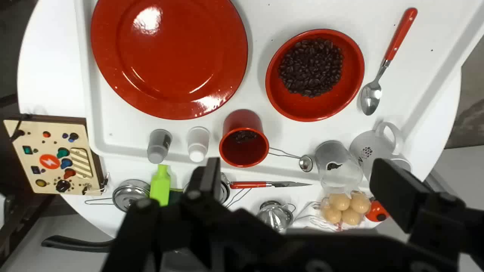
1. Can you estimate how wide the knobbed wooden panel actually is? No need to be exact.
6 inches
2. Between the knobbed wooden panel and the red plate, what's closest to the camera?
the red plate
3. Measure the knobbed wooden panel near (49, 158) to the red-handled spoon near (372, 94), straight line. No need to be exact.
26 inches
4. Identify the one closer to the camera: the red bowl or the green bottle.
the red bowl
